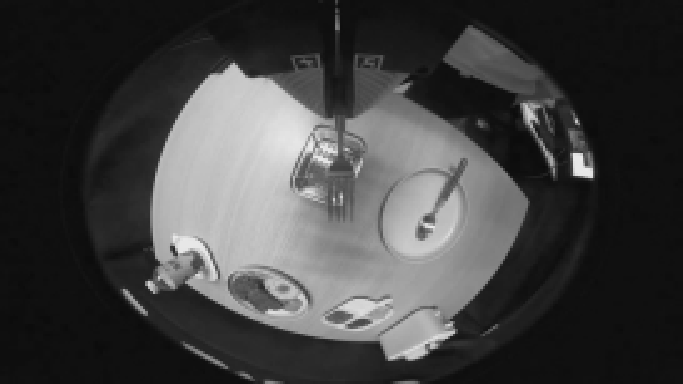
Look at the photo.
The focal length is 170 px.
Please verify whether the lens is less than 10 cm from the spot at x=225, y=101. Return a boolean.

false

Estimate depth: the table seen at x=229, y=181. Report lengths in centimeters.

From the viewpoint of this photo, the table seen at x=229, y=181 is 29.0 cm away.

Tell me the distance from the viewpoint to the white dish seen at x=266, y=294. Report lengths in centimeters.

Along the camera's viewing axis, the white dish seen at x=266, y=294 is 28.3 cm out.

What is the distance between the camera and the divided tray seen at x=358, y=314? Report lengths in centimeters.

The divided tray seen at x=358, y=314 sits 31.3 cm from the camera.

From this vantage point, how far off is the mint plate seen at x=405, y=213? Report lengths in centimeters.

From where the picture was taken, the mint plate seen at x=405, y=213 is about 31.0 cm away.

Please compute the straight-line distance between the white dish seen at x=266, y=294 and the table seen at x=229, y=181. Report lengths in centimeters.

The white dish seen at x=266, y=294 and the table seen at x=229, y=181 are 28.4 cm apart.

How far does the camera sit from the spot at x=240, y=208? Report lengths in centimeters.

The spot at x=240, y=208 is at a depth of 29.5 cm.

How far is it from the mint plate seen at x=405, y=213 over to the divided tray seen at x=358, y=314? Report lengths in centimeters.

The distance of the mint plate seen at x=405, y=213 from the divided tray seen at x=358, y=314 is about 31.6 cm.

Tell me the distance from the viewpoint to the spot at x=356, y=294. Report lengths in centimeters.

The spot at x=356, y=294 lies at roughly 32.2 cm from the camera.

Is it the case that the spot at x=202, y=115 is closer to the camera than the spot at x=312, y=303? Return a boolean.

true

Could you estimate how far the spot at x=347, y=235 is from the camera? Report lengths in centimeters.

The spot at x=347, y=235 has a depth from the camera of 31.2 cm.

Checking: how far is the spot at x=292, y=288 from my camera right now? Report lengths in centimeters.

The depth at the spot at x=292, y=288 is 29.8 cm.

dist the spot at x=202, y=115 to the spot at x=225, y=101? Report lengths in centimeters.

The vector from the spot at x=202, y=115 to the spot at x=225, y=101 has a length of 7.0 cm.

